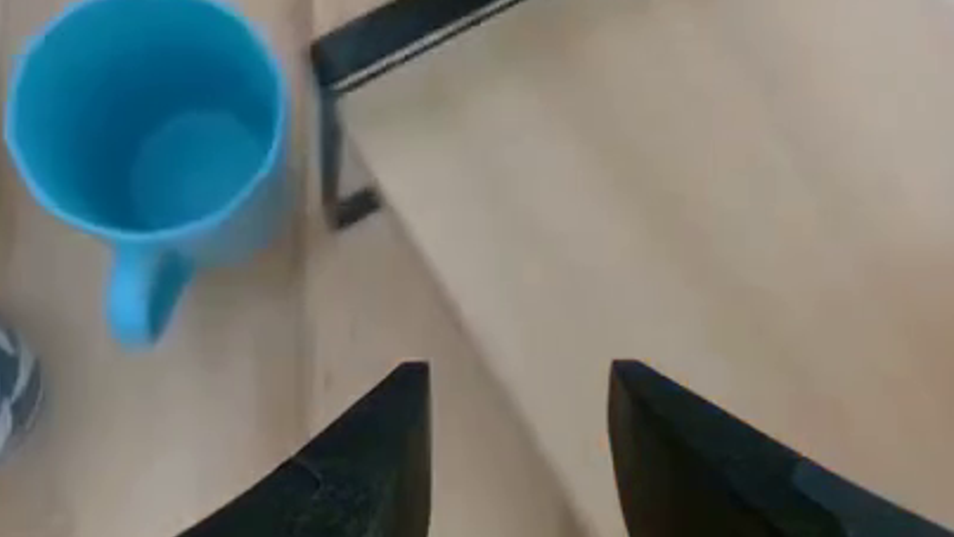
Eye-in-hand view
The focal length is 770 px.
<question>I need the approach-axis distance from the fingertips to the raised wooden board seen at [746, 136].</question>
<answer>Looks like 118 mm.</answer>
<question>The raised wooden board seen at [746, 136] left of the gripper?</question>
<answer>no</answer>
